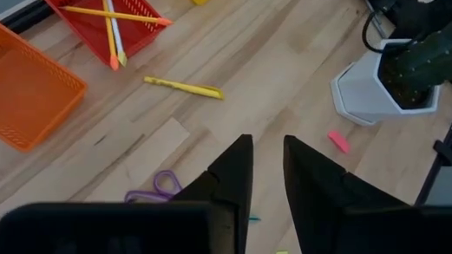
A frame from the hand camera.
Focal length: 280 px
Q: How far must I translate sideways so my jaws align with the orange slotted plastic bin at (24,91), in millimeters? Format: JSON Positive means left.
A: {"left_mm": 332}
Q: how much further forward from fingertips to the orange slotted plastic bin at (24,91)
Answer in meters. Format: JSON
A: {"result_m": 0.287}
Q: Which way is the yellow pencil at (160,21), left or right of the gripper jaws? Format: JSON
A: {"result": "left"}
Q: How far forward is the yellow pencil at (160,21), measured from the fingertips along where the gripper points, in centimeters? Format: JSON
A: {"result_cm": 35.0}
